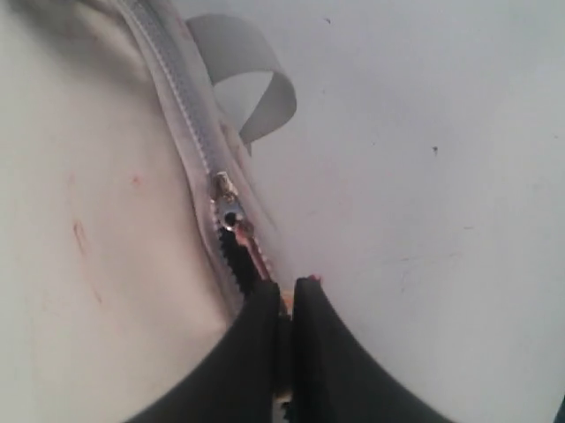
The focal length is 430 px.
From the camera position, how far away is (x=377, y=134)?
313 millimetres

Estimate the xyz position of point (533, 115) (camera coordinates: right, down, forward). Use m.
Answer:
(0.196, -0.061, 0.342)

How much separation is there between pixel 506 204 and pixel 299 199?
0.161 meters

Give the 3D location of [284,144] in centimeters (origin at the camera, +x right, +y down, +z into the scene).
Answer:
(0.2, -3.3, 29.8)

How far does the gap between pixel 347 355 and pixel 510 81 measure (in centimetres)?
32.9

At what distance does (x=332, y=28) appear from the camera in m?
0.309

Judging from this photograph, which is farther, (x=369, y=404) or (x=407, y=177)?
(x=407, y=177)

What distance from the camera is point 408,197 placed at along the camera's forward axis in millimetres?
315

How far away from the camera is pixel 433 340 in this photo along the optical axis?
312mm

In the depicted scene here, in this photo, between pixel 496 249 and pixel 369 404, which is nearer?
pixel 369 404

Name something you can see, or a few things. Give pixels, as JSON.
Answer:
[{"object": "slider", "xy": [227, 206]}]

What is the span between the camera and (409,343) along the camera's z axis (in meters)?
0.308

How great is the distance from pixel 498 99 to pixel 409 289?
0.162 meters

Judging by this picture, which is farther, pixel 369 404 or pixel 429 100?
pixel 429 100

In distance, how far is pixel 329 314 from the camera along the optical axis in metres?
0.096

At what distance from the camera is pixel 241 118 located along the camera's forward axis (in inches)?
11.58

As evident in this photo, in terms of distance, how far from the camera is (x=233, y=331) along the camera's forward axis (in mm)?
88

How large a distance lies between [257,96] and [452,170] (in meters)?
0.154
